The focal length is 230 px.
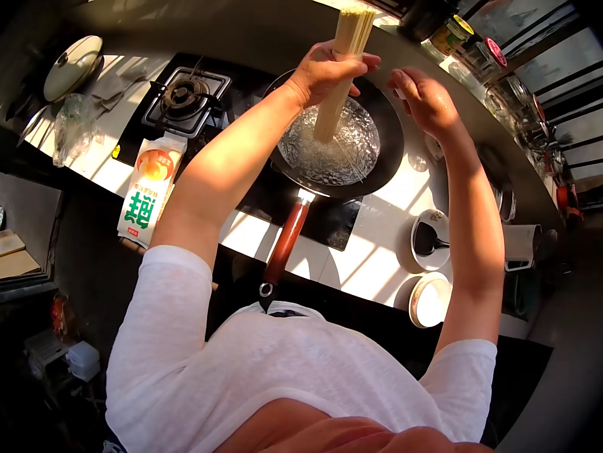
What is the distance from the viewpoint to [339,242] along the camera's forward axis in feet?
1.96

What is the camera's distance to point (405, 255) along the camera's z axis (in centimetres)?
63.7

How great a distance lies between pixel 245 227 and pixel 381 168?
356 mm

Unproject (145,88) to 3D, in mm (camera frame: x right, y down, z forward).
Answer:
(-489, -439, 509)

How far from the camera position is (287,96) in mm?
252

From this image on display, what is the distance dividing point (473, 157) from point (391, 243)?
441mm

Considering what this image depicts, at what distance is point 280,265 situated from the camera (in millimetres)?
397

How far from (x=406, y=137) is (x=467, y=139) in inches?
19.47

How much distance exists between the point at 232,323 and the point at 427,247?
0.58 m

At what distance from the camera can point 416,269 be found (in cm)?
64.7

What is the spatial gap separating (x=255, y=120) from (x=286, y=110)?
43mm

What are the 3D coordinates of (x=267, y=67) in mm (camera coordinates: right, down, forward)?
(-87, -421, 504)

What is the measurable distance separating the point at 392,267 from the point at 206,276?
0.55m

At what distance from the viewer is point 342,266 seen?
0.60 m

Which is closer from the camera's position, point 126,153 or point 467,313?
point 467,313

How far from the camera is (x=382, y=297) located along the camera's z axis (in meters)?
0.62

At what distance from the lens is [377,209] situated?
0.63 metres

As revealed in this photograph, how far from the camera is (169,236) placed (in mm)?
225

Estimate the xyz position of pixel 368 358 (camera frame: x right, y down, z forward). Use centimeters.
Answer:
(8.8, 17.0, 25.4)
